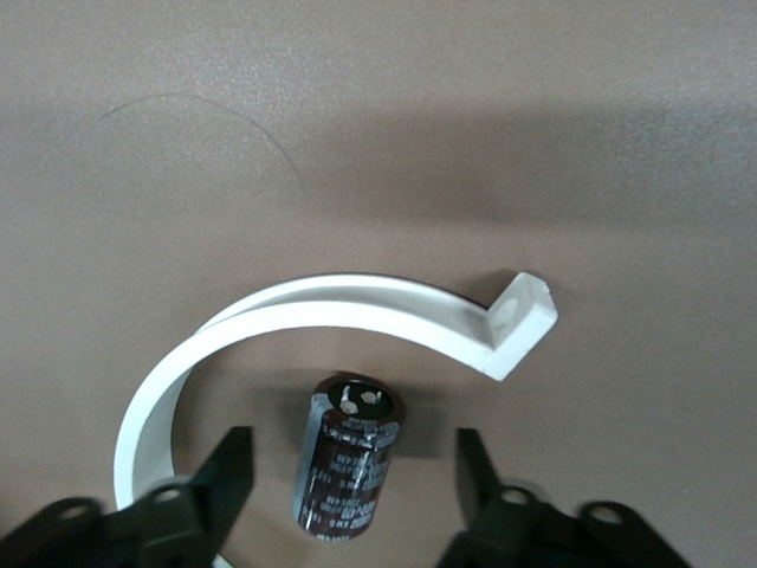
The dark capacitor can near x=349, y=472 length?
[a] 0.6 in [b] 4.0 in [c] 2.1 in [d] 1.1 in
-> [c] 2.1 in
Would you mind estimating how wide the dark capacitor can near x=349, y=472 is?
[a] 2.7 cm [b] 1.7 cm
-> [a] 2.7 cm
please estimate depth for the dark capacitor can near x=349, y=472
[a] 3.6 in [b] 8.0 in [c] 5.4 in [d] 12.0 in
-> [c] 5.4 in
